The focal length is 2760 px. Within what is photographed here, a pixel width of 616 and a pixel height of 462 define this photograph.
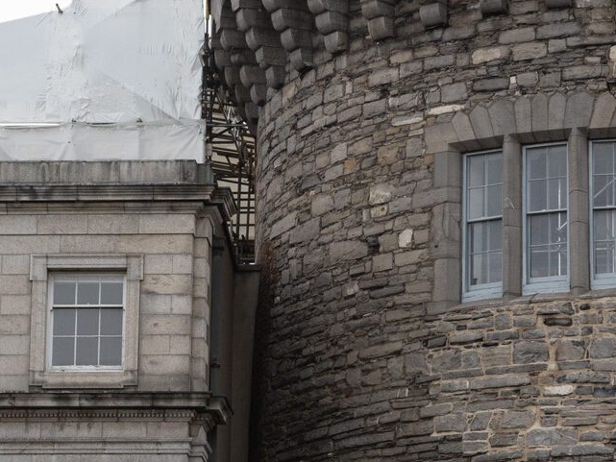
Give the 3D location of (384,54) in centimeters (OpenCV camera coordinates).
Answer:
(85, -197, 3066)

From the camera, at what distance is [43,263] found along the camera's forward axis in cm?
2947

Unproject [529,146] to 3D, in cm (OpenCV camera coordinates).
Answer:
(238, -91, 2954)

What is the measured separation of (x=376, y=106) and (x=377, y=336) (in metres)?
2.63

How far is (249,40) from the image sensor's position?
32.3 m

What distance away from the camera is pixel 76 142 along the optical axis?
32.4 m

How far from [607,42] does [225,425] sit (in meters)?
6.56

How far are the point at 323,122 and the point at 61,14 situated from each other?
4043 millimetres

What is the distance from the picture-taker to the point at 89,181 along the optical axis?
29.6m

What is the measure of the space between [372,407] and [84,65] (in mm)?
6089

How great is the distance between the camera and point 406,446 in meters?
29.3

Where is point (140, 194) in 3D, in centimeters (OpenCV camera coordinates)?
(-178, -39, 2941)

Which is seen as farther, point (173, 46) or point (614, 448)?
point (173, 46)

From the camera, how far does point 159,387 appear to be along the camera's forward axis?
95.0 feet

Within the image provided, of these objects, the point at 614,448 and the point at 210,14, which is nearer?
the point at 614,448

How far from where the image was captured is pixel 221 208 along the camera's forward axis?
30.6 meters

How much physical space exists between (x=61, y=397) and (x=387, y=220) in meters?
4.12

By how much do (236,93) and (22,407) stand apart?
6.27 metres

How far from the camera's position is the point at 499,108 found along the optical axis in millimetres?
29418

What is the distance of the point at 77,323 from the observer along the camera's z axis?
1158 inches
